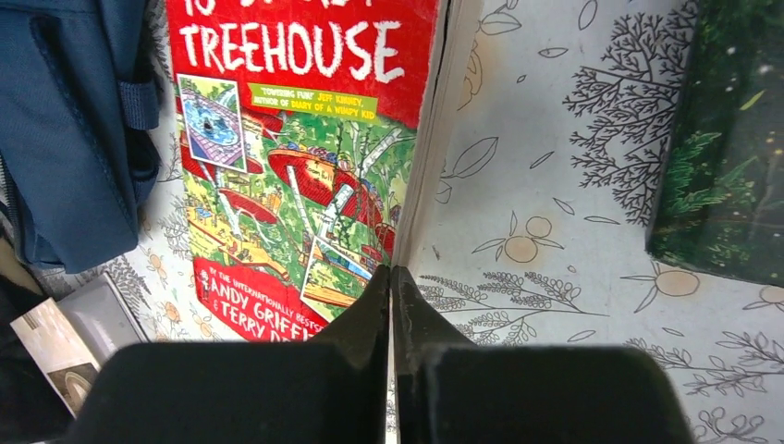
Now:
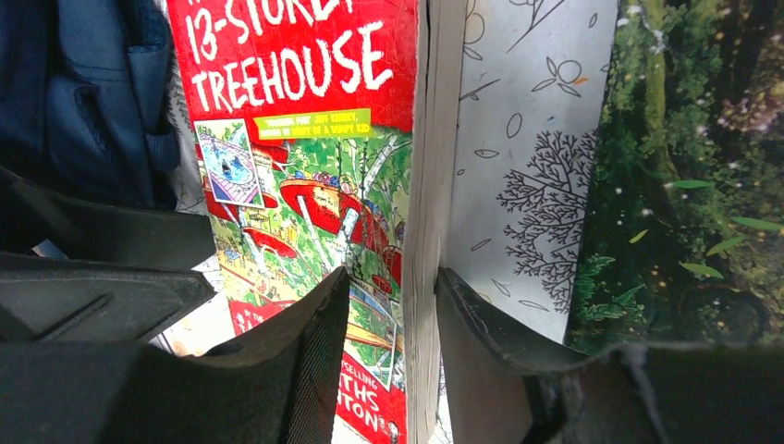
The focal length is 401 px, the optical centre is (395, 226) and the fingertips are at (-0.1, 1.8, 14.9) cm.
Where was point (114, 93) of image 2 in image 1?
[79, 28]
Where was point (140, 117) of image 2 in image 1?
[112, 59]
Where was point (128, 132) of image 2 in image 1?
[97, 74]
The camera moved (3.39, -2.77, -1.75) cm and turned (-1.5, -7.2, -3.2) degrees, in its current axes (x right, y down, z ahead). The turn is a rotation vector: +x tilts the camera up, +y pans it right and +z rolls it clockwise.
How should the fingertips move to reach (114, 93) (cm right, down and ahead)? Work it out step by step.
Same point in image 1: (79, 28)
Lens distortion: small
Corrected for the turn = (79, 28) rotated by (1.5, 7.2, 3.2) degrees = (161, 17)
Disparity in y = 17 - 93 = -76 px
Pixels from centre = 17 - 226 = -209 px
Depth = (focal length * move down - pixels from centre * move ahead) / disparity = (401 * (-2.77) - (-209) * (-1.75)) / (-76) = (-1110.77 - 365.75) / (-76) = -1476.52 / (-76) = 19.4 cm
Right of the camera: about -13.8 cm
Down from the camera: about -6.5 cm
Offset = (right, down, depth) - fingertips = (-13.8, -6.5, 19.4) - (-0.1, 1.8, 14.9) = (-13.7, -8.3, 4.5) cm
Would closing now pinch that exact spot? no
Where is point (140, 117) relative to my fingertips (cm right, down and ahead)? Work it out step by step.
Same point in image 1: (112, 59)
Lens distortion: small
Corrected for the turn = (112, 59) rotated by (1.5, 7.2, 3.2) degrees = (188, 46)
Disparity in y = 46 - 117 = -71 px
Pixels from centre = 46 - 226 = -180 px
Depth = (focal length * move down - pixels from centre * move ahead) / disparity = (401 * (-2.77) - (-180) * (-1.75)) / (-71) = (-1110.77 - 315) / (-71) = -1425.77 / (-71) = 20.1 cm
Right of the camera: about -13.0 cm
Down from the camera: about -5.5 cm
Offset = (right, down, depth) - fingertips = (-13.0, -5.5, 20.1) - (-0.1, 1.8, 14.9) = (-12.9, -7.3, 5.2) cm
Would closing now pinch that exact spot? no
